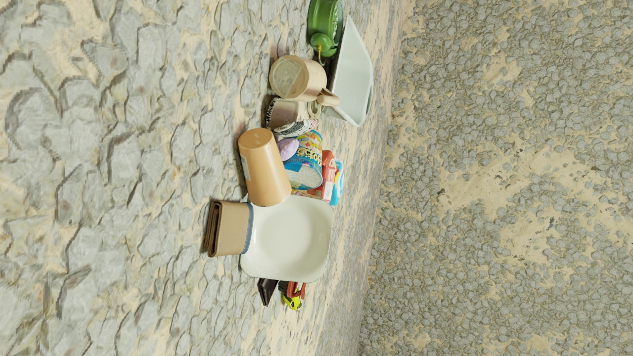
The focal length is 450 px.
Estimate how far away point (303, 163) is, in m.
0.918
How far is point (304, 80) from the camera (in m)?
0.811
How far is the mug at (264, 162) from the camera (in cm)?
77.1
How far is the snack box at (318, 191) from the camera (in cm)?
103.1
